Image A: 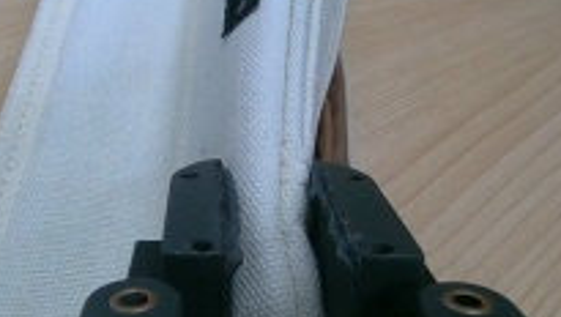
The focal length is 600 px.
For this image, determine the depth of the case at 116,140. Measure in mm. 192 mm
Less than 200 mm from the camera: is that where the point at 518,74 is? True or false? false
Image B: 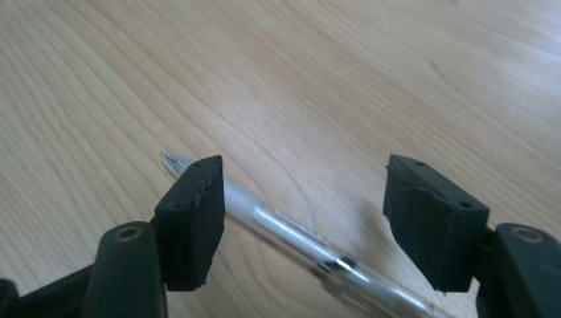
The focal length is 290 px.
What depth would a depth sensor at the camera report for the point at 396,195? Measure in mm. 88 mm
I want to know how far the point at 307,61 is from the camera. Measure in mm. 159 mm
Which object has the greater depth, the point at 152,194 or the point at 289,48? the point at 289,48
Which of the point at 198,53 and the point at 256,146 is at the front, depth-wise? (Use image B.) the point at 256,146
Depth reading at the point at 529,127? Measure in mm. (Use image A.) 274 mm
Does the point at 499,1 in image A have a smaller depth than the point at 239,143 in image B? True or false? false
